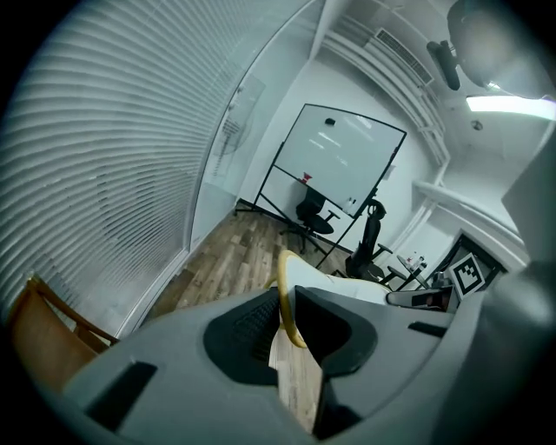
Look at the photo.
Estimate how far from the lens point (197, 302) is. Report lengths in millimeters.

About 672 millimeters from the camera.

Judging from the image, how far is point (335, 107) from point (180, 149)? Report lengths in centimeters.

Somewhere around 211.4 centimeters.

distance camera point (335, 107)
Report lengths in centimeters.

146.6 centimeters from the camera.

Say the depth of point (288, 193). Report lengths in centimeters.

Close to 205.9 centimeters.

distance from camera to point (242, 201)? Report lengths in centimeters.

Maybe 208.8 centimeters.

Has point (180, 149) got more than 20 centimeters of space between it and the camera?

Yes

